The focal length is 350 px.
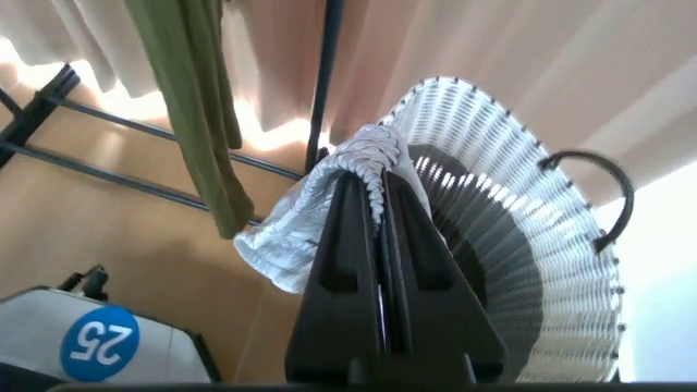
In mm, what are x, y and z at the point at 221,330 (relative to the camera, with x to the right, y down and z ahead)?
(-260, 281, 742)

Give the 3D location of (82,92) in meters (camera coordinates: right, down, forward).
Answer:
(-0.661, -0.264, 0.879)

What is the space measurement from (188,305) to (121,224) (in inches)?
9.42

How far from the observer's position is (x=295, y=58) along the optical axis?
2.518ft

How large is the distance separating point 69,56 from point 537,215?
106.1 cm

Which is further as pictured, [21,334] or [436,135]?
[436,135]

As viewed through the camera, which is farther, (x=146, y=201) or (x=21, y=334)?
(x=146, y=201)

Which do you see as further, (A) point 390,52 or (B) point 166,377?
(A) point 390,52

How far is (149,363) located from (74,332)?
11.4 cm

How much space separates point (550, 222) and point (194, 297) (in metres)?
0.702

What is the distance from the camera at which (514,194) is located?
0.613 m

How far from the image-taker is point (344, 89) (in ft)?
2.665

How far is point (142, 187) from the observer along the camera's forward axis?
814 millimetres

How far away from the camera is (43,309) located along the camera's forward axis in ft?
1.649

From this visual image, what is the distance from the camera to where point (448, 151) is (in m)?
0.680

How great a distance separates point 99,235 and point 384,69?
0.718m

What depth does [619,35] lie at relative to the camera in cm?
64.3

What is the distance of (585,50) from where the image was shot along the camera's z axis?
2.229 ft

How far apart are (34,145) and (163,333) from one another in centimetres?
63.7

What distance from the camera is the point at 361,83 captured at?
791mm

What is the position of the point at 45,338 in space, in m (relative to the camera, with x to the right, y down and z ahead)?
(-0.417, 0.196, 0.486)
